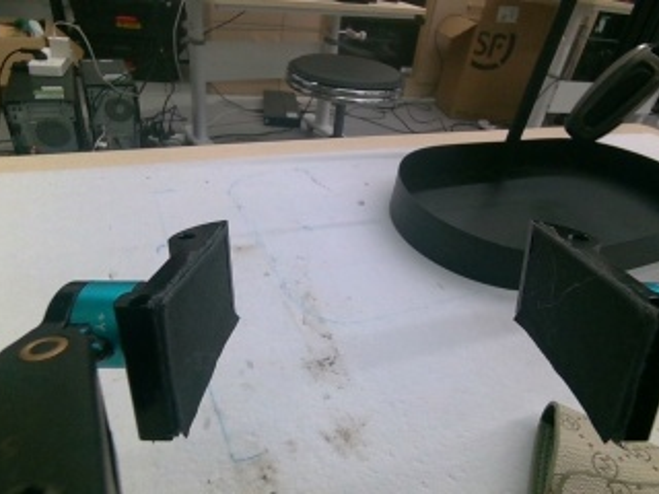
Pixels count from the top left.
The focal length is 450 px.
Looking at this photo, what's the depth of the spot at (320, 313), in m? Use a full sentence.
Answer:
The camera is separated from the spot at (320, 313) by 0.240 m.
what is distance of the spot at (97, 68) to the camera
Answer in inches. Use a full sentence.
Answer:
From where the picture was taken, the spot at (97, 68) is about 58.0 in away.
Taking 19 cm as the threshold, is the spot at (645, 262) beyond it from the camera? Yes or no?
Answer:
Yes
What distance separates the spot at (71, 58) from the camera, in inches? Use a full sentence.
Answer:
The spot at (71, 58) appears at a camera distance of 57.3 in.
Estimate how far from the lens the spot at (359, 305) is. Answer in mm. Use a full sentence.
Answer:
The spot at (359, 305) sits 249 mm from the camera.
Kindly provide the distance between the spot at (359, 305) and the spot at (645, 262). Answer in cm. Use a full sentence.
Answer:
distance from the spot at (359, 305) to the spot at (645, 262) is roughly 22.1 cm
